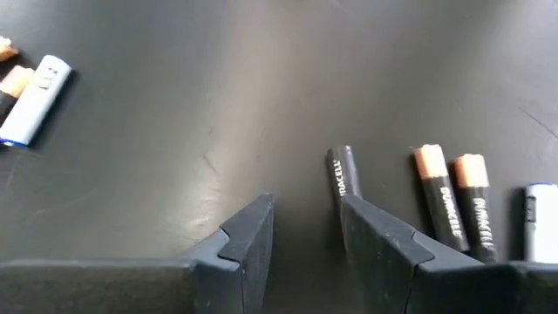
Is the white battery seen at column 23, row 120 neither left of the centre nor in the exact middle of the photo? Answer: no
In a left-right mirrored copy of the photo, which side of the dark copper-tipped battery seen at column 429, row 155 is the white battery seen at column 23, row 120 on, right or left? Answer: right
